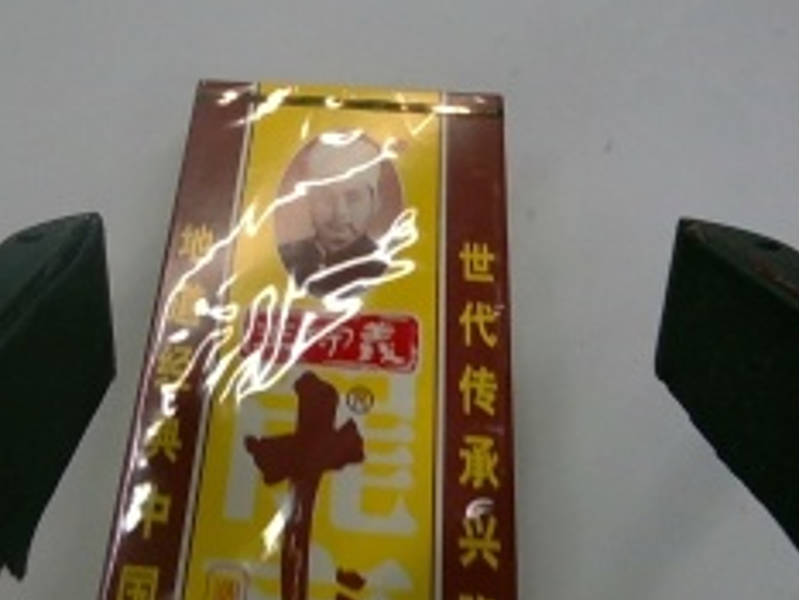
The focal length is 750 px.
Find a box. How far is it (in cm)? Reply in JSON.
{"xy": [344, 385], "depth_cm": 11.6}
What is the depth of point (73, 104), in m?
0.171
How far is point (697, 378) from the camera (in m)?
0.089
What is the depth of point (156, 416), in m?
0.115
